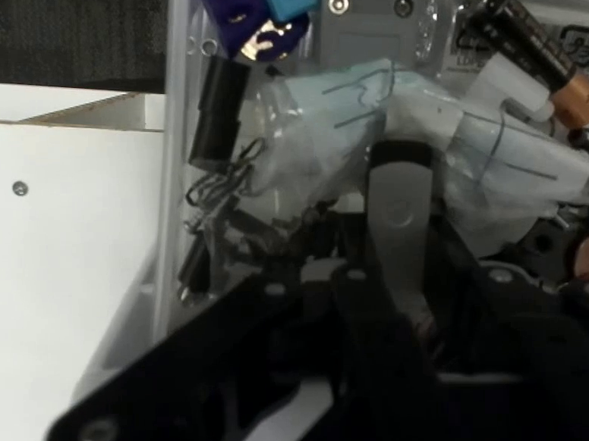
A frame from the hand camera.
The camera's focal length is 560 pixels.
Of point x=276, y=158 and point x=35, y=35, which lies nearer to the camera?
A) point x=35, y=35
B) point x=276, y=158
B)
For my depth test, please say which of point x=244, y=243 and point x=79, y=70 is the farther object.
A) point x=79, y=70
B) point x=244, y=243
A)
I'm checking: the bag located at x=325, y=142 further than 11 cm from the camera?
A) No
B) Yes
B)
Give the depth of the battery located at x=537, y=52 relative to the camera.
A) 15.4 cm
B) 26.4 cm
A)
Judging from the image, how far is the bag located at x=325, y=142 from the battery located at x=537, y=52?
A) 6.3 cm
B) 8.9 cm
C) 17.8 cm
D) 12.6 cm
A)
Compare point x=42, y=372 with point x=577, y=329: which one is closer to the camera?
A) point x=42, y=372
B) point x=577, y=329
B)
I need the actual distance from point x=578, y=276 to point x=244, y=243, not the on-screen one.
A) 57.0 cm
B) 32.9 cm
C) 10.9 cm
D) 19.0 cm
C)
